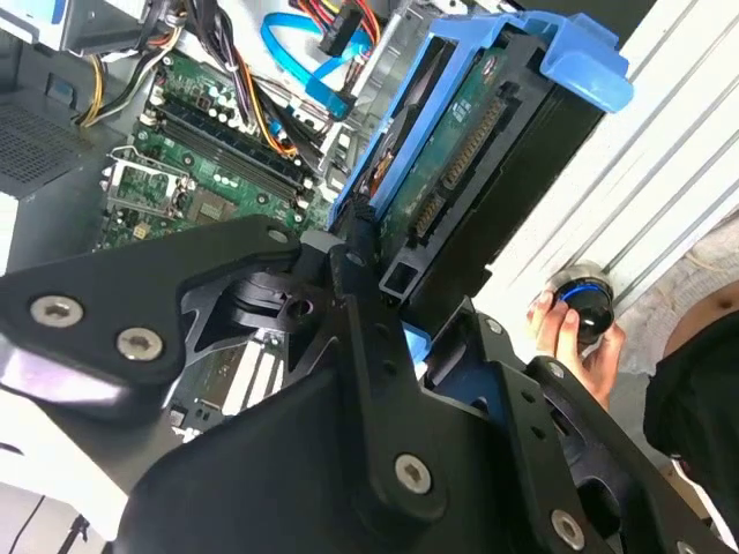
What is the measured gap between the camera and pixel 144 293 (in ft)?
0.242

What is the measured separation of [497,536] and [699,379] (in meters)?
0.701

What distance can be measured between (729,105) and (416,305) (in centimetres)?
44.7

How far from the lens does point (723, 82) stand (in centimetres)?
39.8

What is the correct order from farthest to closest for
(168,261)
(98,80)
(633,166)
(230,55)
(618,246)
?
(618,246), (633,166), (98,80), (230,55), (168,261)

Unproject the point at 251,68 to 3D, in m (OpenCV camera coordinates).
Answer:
(-0.102, -0.181, 0.399)

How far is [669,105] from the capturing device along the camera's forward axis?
0.409 m

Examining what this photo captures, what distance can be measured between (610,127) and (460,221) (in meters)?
0.381

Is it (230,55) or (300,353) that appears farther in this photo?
(230,55)

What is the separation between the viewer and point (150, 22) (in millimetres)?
305

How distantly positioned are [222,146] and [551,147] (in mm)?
341

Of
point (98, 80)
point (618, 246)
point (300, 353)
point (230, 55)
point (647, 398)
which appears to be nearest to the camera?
point (300, 353)

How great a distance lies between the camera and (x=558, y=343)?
1.550 feet

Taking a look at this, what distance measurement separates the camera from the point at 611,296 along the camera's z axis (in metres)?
0.491

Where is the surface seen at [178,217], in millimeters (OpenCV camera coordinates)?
(-188, -57, 455)

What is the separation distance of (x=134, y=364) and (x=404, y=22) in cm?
24.5

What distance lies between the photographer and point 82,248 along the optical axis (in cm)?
45.5

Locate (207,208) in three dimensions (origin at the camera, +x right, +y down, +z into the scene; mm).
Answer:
(-157, -66, 450)

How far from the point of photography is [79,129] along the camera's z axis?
39.3cm

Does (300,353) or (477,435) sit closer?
(477,435)

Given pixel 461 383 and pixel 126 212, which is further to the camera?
pixel 126 212

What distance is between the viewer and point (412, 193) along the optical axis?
0.441 ft

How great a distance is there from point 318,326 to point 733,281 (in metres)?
0.755
